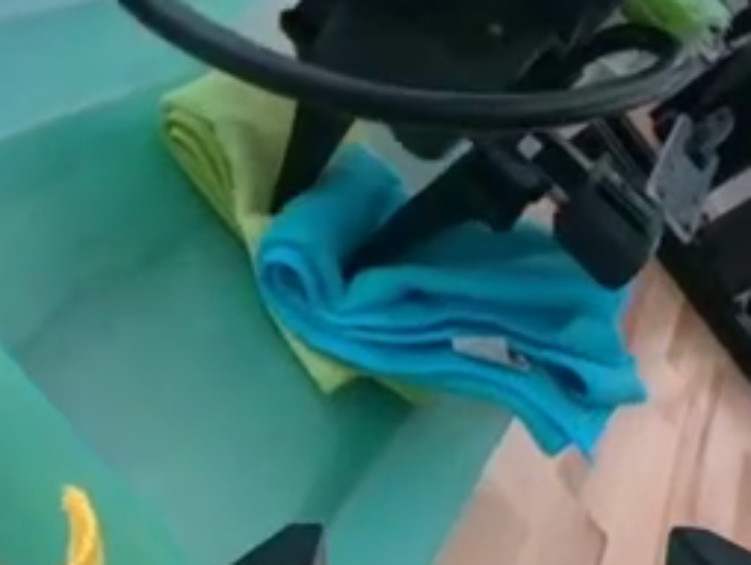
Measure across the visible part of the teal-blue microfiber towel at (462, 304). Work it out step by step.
True size ≈ 14.2 cm
Opposite edges: (272, 219), (642, 385)
Size in pixels = √((642 - 272)² + (385 - 219)²) = 406 px
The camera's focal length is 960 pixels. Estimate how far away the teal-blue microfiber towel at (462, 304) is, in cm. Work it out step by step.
Distance from the camera = focal length · true size / size in pixels = 960 · 14.2 / 406 = 33.6 cm
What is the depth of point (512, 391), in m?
0.33
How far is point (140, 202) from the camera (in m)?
0.33
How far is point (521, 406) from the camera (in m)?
0.33
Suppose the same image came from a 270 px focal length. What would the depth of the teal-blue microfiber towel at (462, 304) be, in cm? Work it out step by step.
Distance from the camera = focal length · true size / size in pixels = 270 · 14.2 / 406 = 9.4 cm
